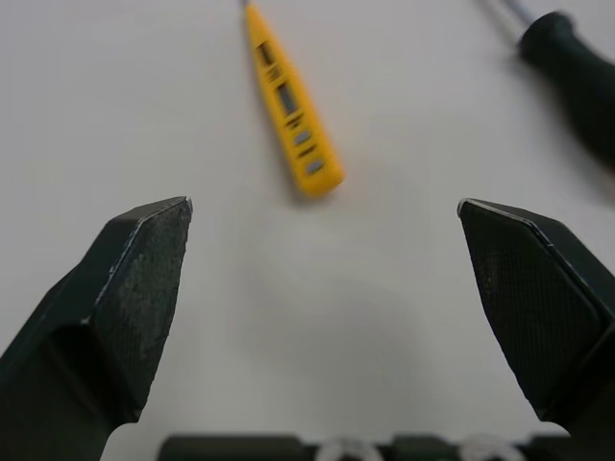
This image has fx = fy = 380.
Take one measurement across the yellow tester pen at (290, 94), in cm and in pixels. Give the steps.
Physical size: about 1.7 cm
Opposite edges: (267, 106), (304, 88)
Size in the image = sqrt((304 - 267)^2 + (106 - 88)^2) = 41 px
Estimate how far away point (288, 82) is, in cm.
15.5
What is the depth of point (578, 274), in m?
0.060
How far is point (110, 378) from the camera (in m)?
0.060
